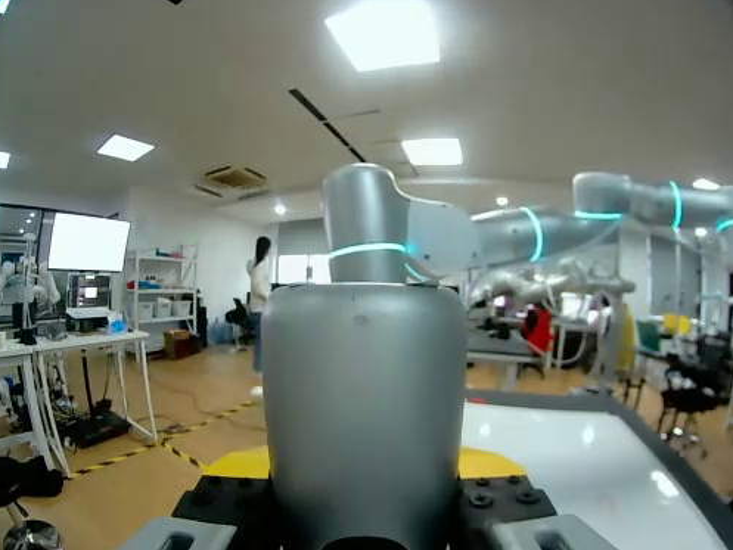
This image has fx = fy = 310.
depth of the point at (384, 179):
383 millimetres.
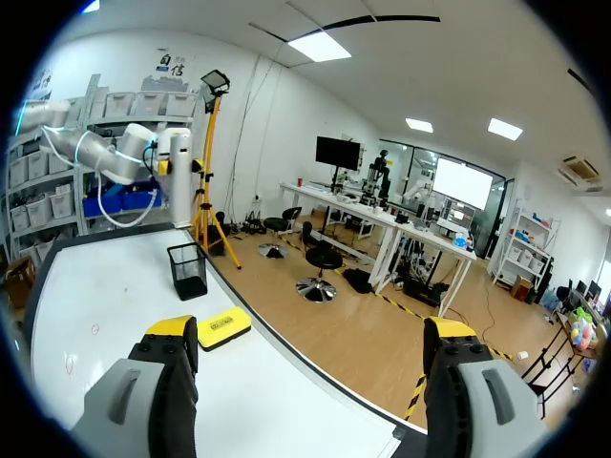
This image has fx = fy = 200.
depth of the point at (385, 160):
3673 millimetres.
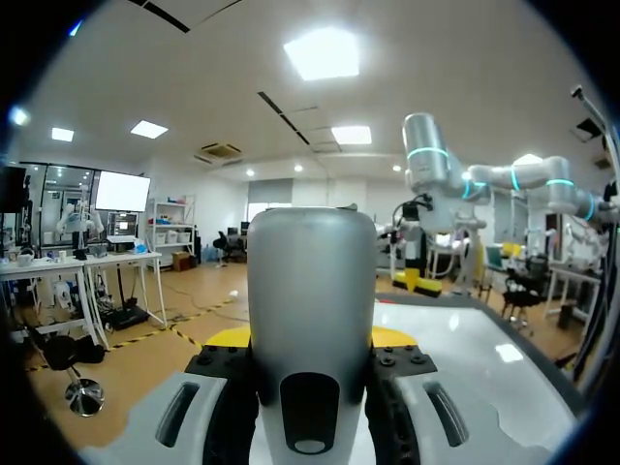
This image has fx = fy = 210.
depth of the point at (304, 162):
4323 millimetres.
